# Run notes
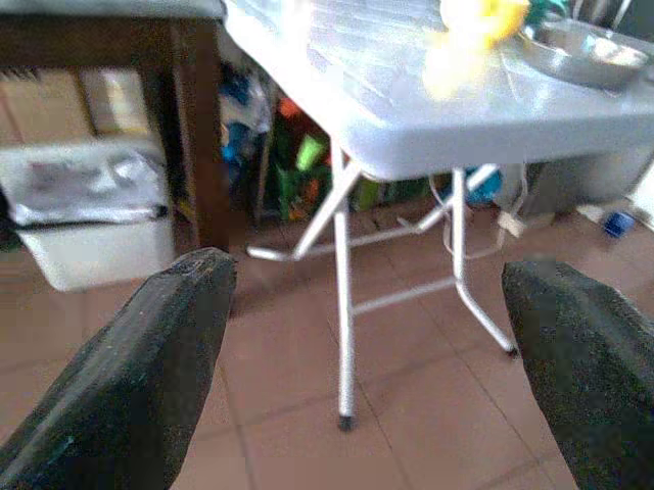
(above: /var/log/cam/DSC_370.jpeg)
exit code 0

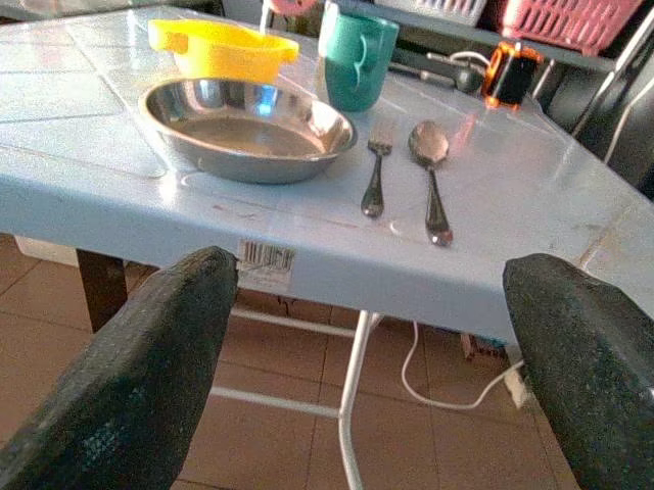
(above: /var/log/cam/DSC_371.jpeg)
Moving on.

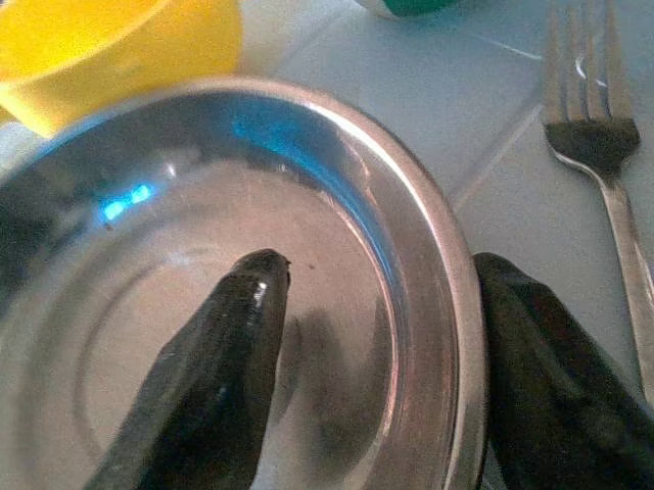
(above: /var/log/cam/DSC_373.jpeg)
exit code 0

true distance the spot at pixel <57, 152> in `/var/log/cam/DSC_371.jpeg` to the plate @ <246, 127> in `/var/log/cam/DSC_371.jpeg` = 14.4 centimeters
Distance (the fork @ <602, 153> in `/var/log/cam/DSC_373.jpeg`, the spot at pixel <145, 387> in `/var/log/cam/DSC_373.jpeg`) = 12.5 centimeters
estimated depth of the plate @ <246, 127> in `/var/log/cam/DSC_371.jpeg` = 35.9 centimeters
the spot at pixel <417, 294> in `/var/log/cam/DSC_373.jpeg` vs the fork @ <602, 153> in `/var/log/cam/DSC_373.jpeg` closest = the spot at pixel <417, 294> in `/var/log/cam/DSC_373.jpeg`
